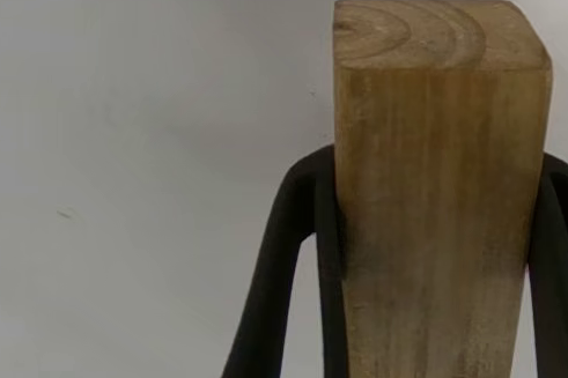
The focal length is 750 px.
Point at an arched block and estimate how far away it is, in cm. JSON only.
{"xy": [440, 197], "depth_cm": 10.7}
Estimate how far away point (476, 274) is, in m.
0.114
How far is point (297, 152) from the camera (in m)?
0.179
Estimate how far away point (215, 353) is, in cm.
20.4
